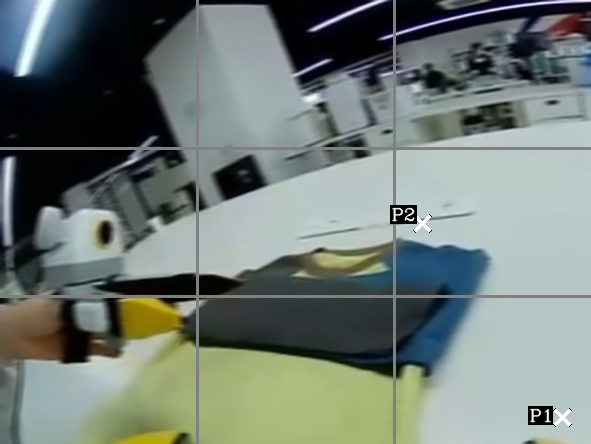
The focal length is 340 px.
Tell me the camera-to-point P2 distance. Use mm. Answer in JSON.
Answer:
{"value_mm": 423}
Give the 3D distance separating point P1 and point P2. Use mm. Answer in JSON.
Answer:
{"value_mm": 327}
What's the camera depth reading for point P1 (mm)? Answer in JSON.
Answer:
{"value_mm": 112}
